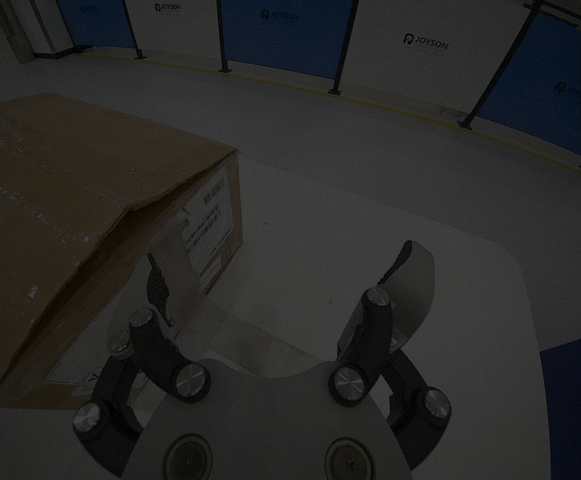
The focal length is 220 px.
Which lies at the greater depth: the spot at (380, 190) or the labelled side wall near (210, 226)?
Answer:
The spot at (380, 190)
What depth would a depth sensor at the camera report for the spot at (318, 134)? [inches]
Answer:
Approx. 72.8 in
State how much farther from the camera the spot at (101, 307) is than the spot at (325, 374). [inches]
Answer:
Approx. 3.1 in
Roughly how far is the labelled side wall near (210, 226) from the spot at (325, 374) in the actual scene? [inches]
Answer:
Approx. 7.2 in
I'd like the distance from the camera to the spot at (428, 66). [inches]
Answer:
Approx. 75.7 in
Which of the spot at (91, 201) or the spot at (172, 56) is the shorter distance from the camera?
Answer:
The spot at (91, 201)
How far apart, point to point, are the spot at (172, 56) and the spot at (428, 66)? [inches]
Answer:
Approx. 124.4 in
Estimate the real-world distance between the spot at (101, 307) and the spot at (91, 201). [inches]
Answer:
Approx. 2.7 in
